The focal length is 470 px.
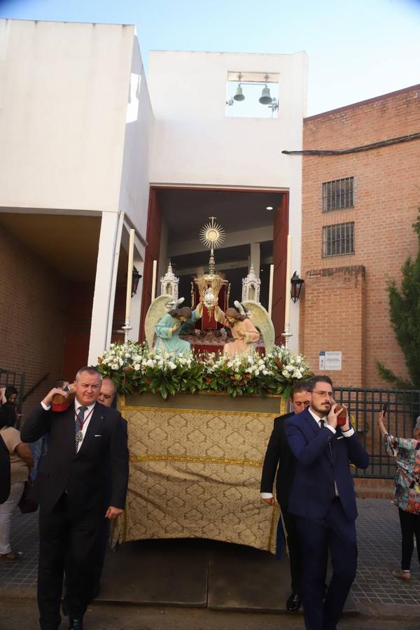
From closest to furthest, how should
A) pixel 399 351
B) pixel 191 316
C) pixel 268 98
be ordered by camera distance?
1. pixel 191 316
2. pixel 399 351
3. pixel 268 98

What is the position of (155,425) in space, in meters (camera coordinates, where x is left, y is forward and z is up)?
(0.51, 4.44, -1.05)

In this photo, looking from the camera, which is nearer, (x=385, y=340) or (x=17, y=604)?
(x=17, y=604)

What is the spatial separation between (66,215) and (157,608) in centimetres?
758

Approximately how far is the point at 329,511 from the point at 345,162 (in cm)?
983

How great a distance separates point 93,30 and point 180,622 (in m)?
10.1

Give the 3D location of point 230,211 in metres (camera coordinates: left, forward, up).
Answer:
(-0.64, 14.52, 3.22)

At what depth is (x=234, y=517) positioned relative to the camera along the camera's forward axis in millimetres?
4359

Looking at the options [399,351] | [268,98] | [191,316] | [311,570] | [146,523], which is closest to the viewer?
[311,570]

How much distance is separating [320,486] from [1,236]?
9.49 meters

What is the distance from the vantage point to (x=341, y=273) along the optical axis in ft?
34.3

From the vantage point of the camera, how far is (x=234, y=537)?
171 inches

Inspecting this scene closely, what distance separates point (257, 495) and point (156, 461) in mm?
996

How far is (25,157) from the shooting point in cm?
885

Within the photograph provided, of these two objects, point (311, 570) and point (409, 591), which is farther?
point (409, 591)

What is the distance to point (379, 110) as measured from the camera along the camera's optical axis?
10.9 meters

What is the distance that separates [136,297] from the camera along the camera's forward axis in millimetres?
10945

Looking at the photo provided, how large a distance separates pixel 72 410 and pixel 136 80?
8.63 metres

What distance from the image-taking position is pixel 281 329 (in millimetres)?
11398

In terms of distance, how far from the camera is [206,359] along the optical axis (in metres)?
5.09

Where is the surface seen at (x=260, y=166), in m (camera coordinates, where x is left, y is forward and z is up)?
(-1.27, 11.72, 3.72)

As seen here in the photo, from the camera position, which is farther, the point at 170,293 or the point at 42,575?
the point at 170,293

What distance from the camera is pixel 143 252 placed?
11.4 m
